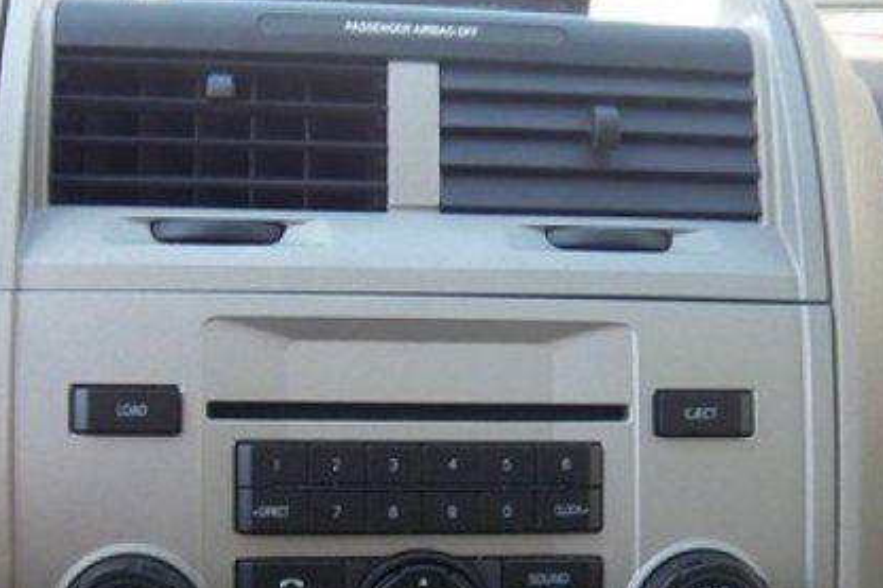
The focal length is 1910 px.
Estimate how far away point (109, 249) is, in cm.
62.8
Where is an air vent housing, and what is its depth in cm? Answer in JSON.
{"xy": [219, 132], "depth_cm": 66.2}
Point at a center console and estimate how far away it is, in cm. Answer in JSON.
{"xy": [419, 538], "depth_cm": 63.1}
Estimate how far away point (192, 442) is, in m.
0.622
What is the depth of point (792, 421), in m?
0.651
